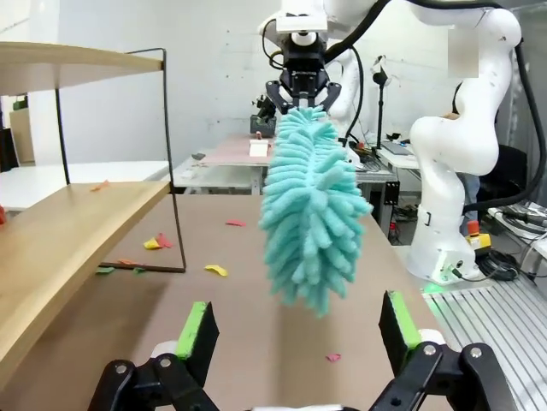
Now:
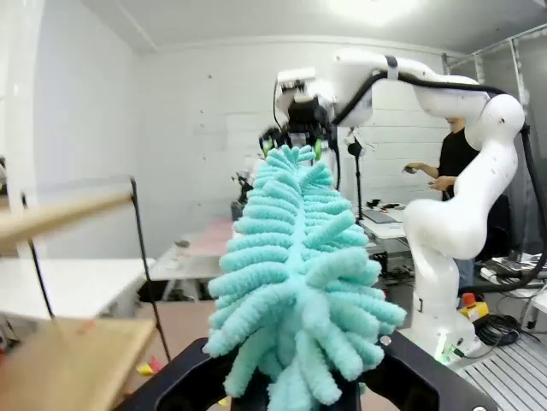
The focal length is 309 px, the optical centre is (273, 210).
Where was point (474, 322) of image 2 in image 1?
[476, 250]
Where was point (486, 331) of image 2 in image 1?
[486, 264]
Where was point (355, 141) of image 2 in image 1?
[381, 71]
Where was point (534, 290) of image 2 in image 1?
[537, 235]
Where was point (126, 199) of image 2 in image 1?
[156, 62]
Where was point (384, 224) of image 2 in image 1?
[400, 156]
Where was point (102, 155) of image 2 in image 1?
hidden
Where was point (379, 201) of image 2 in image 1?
[399, 135]
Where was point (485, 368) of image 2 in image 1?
[480, 295]
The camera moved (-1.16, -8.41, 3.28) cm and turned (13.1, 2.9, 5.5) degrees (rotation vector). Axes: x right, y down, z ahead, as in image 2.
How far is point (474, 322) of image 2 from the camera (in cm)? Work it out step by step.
Match in image 1: (476, 250)
Lens distortion: too large to triangulate
Depth by eye ≈ 70.2 cm
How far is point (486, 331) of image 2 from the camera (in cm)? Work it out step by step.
Match in image 1: (486, 264)
Lens distortion: too large to triangulate
Depth by eye ≈ 68.4 cm
